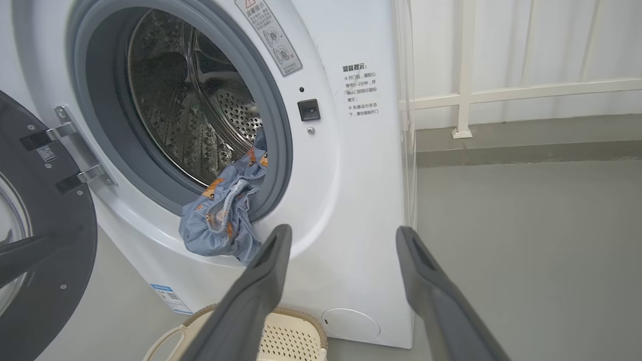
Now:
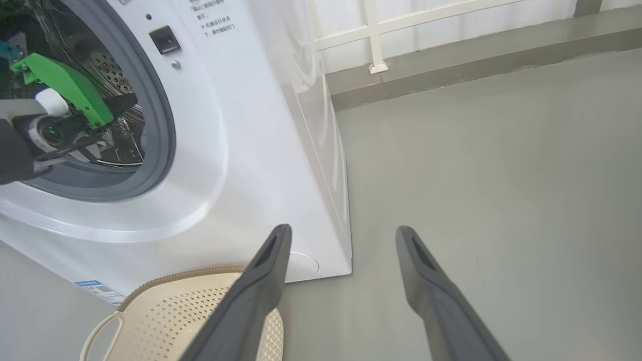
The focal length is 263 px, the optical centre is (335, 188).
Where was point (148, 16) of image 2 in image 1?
[301, 89]
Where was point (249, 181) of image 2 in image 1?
[342, 238]
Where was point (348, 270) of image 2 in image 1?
[409, 345]
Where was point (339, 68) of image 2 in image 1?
[420, 127]
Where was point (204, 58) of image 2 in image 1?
[341, 131]
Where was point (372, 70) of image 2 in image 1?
[455, 135]
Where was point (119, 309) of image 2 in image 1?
[185, 324]
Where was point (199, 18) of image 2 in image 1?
[349, 100]
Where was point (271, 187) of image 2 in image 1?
[360, 248]
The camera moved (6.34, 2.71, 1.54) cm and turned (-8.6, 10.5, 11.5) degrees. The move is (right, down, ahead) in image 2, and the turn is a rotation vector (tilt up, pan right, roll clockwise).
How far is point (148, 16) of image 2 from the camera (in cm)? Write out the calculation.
In image 1: (301, 89)
Lens distortion: too large to triangulate
Depth ≈ 22.8 cm
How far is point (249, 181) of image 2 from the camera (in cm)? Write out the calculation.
In image 1: (342, 238)
Lens distortion: small
Without the rotation = (342, 238) rotated by (8.6, -10.5, -11.5) degrees = (300, 201)
Shift in x = 300 - 249 = 51 px
Pixels from centre = 300 - 335 = -35 px
Depth = (focal length * move right - pixels from centre * move ahead) / shift = (263 * 6.34 - (-35) * 1.54) / 51 = (1667.42 - (-53.9)) / 51 = 1721.32 / 51 = 33.8 cm
